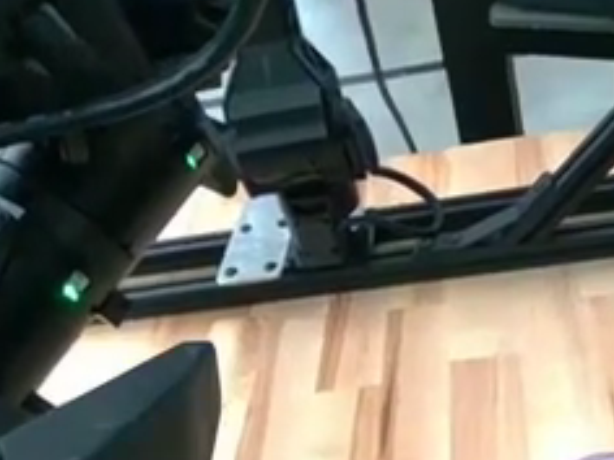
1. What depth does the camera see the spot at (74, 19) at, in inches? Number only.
9.4
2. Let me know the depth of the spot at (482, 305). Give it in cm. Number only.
55.8
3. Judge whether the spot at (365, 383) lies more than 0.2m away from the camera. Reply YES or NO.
YES
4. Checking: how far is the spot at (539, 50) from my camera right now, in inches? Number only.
30.9
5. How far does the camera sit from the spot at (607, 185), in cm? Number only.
59.1
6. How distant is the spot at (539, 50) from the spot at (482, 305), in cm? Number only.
33.4
